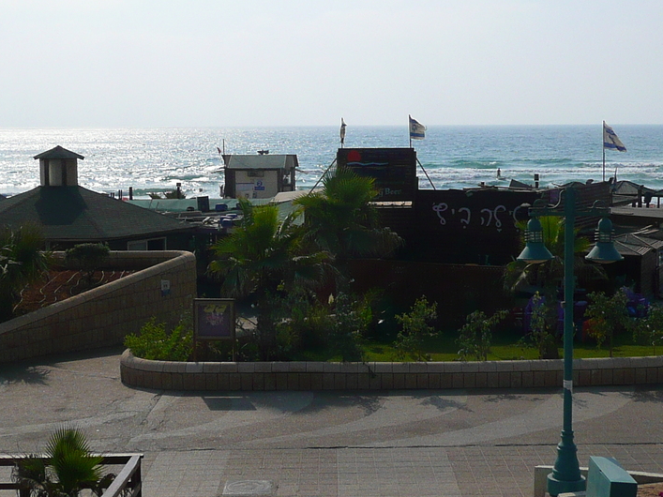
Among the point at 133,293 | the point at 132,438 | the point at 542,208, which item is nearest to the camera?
the point at 132,438

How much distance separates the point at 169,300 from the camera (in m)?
23.5

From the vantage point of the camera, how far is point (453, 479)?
1309 cm

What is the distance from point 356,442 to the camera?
1478 centimetres

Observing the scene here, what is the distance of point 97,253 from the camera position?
78.9ft

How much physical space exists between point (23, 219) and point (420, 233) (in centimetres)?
1093

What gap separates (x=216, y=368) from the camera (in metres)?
17.6

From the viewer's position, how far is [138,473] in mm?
11565

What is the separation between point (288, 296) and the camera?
1886cm

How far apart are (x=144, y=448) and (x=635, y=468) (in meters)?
6.89

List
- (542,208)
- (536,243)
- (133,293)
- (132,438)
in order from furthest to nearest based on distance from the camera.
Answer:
(133,293) > (542,208) > (132,438) > (536,243)

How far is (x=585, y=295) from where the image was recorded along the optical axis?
73.4 feet

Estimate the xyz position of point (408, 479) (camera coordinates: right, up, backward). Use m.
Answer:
(1.01, -3.01, -13.11)

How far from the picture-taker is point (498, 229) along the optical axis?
2399cm

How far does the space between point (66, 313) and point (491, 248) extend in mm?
10021

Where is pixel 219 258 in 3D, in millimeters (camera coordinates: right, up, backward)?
(-2349, -200, -20997)

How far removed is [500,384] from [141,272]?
930cm

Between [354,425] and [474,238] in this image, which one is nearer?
[354,425]

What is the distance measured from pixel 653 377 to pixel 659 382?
15cm

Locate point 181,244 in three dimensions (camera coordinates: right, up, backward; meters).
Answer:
(-4.65, 0.14, -30.87)

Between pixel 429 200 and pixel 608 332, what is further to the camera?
pixel 429 200

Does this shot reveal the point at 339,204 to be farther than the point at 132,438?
Yes

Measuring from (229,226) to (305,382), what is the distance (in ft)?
58.5
